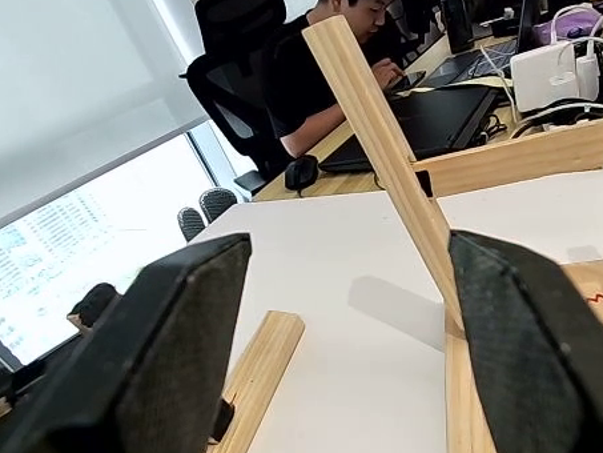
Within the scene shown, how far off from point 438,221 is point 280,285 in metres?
0.246

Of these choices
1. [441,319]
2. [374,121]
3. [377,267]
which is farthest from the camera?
[377,267]

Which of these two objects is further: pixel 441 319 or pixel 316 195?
pixel 316 195

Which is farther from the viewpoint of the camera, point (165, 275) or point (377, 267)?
point (377, 267)

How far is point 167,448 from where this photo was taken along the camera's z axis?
66 mm

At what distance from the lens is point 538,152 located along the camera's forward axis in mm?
208

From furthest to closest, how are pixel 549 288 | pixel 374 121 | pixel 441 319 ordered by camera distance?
pixel 441 319, pixel 374 121, pixel 549 288

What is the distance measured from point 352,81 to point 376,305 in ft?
0.684

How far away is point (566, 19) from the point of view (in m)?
0.802

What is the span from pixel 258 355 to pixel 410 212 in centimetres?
17.9

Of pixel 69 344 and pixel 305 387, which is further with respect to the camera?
pixel 305 387

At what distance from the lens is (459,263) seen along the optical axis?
8.9cm

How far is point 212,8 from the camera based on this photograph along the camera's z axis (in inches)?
49.25

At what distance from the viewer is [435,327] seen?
1.013 ft

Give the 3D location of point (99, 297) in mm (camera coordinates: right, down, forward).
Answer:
(-103, 37, 225)

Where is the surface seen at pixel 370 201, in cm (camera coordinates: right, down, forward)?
(9.4, -3.3, 53.7)

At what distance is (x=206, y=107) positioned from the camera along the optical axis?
1280 millimetres

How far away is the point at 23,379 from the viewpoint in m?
0.192

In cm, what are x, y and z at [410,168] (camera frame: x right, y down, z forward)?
(6.5, -3.4, 23.3)

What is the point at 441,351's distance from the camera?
0.288m

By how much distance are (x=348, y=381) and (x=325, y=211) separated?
0.299 meters

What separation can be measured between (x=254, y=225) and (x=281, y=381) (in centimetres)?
32.4

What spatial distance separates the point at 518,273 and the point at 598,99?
525mm
